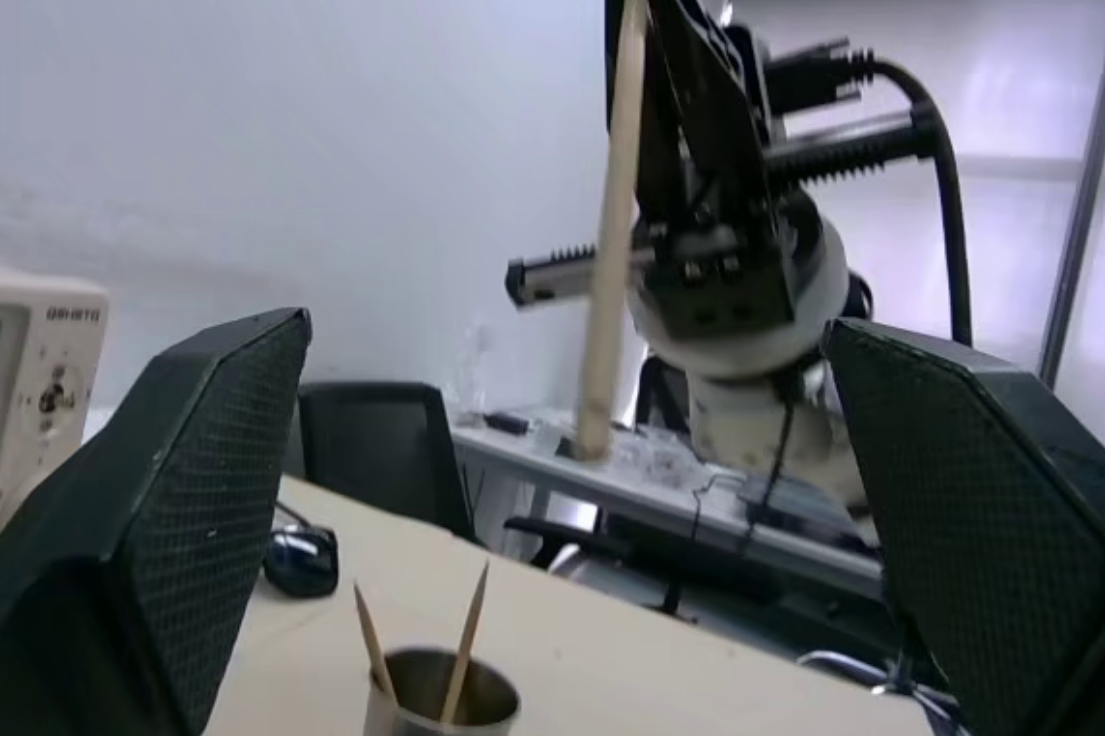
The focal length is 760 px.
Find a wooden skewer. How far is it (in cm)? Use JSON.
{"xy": [453, 700], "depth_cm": 34.1}
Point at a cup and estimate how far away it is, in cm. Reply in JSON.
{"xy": [420, 725], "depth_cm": 30.0}
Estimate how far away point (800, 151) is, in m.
0.203
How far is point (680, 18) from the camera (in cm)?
16.3
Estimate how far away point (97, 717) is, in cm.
6.0
